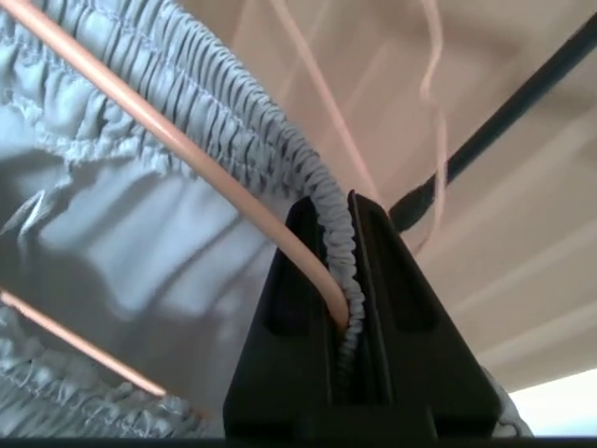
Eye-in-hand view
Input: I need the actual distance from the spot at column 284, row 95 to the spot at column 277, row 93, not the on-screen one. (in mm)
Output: 10 mm.
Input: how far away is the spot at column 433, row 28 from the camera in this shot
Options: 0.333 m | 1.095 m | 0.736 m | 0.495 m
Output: 0.495 m
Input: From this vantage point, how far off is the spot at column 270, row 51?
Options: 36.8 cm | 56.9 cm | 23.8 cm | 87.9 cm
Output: 56.9 cm
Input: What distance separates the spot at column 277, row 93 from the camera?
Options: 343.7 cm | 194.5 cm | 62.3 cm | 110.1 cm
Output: 62.3 cm
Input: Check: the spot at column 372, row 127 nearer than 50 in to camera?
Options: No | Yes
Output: Yes
